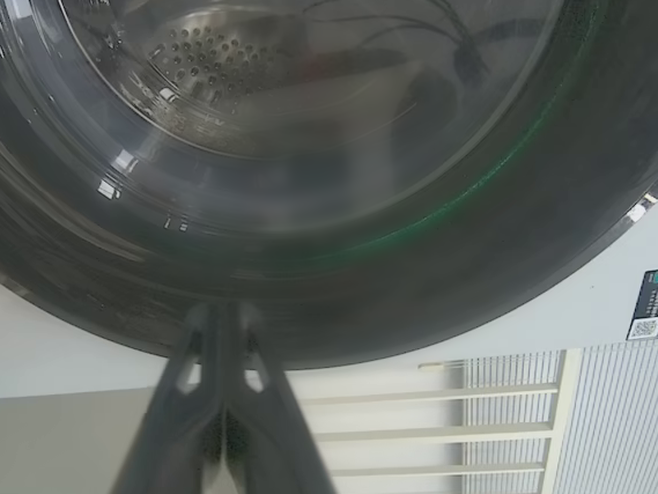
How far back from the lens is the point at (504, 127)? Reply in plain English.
The point at (504, 127) appears at a camera distance of 37.8 centimetres.

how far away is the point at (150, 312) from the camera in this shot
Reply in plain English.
By my estimate, the point at (150, 312) is 39.7 centimetres from the camera.

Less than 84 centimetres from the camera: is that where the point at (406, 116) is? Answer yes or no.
Yes

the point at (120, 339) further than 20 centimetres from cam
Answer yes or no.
Yes

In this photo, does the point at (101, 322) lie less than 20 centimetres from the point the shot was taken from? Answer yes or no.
No

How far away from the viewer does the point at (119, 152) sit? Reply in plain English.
The camera is separated from the point at (119, 152) by 38.7 centimetres.

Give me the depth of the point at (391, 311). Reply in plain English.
The range from the camera to the point at (391, 311) is 40.9 centimetres.

